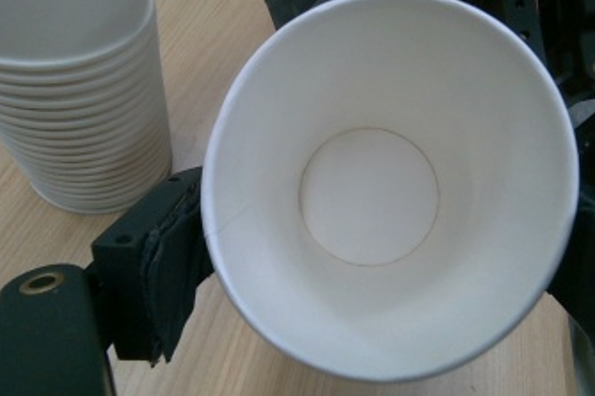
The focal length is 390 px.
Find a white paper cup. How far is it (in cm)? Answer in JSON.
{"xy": [391, 178], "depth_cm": 11.7}
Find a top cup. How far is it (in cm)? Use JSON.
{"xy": [39, 18], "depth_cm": 11.1}
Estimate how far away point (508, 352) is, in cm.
21.5
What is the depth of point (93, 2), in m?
0.12
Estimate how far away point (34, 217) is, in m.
0.19
